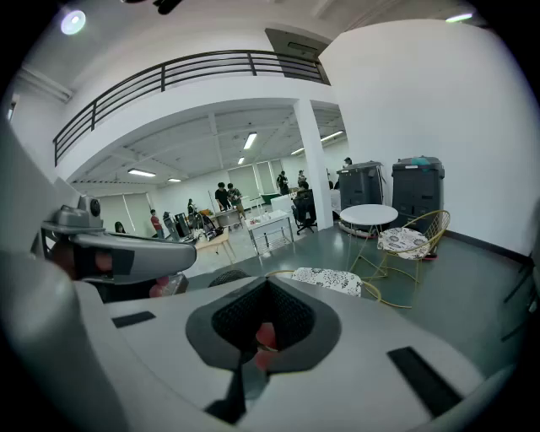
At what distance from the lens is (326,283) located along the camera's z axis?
26.39 inches

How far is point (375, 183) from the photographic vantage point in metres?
1.372

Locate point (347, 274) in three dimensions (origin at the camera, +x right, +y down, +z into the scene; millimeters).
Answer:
(467, 360, 658)

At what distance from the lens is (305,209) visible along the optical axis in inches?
96.50

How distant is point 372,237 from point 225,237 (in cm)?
215.1

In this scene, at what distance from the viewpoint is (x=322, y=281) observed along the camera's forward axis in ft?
2.258

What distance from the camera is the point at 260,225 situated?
190.1 centimetres

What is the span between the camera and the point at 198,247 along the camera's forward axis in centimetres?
171.3

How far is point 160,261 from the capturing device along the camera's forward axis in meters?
0.081

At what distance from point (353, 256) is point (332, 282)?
3.209 ft

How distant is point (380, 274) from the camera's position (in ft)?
3.239

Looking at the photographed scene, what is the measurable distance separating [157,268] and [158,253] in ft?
0.040

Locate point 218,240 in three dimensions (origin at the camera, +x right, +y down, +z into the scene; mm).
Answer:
(-747, 381, 1780)

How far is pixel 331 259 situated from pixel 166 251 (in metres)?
1.699

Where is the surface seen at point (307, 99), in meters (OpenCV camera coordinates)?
(0.624, -1.902, 1.632)

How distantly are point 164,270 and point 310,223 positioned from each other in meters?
2.670

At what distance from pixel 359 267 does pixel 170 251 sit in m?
1.644

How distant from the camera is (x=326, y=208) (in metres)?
2.105
